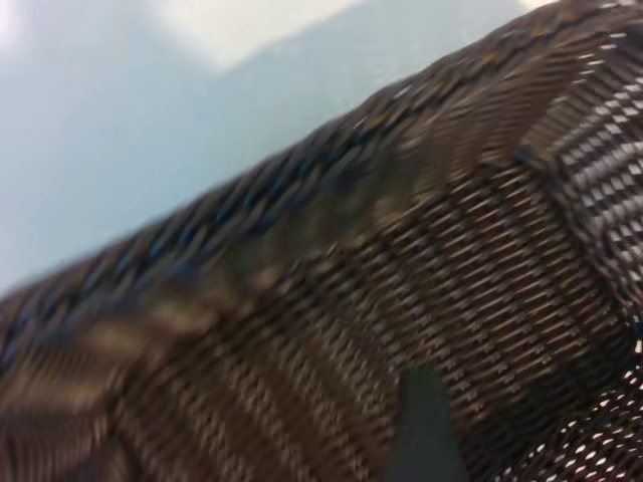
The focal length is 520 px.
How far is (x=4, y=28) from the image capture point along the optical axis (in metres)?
0.208

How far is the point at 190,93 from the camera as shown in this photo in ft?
0.731

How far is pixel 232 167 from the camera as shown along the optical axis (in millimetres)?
225

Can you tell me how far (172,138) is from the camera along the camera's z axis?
220 millimetres

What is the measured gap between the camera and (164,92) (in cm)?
22.0

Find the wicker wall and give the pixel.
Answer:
(332, 302)

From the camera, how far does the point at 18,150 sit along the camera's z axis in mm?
207

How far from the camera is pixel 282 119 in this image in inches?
9.11
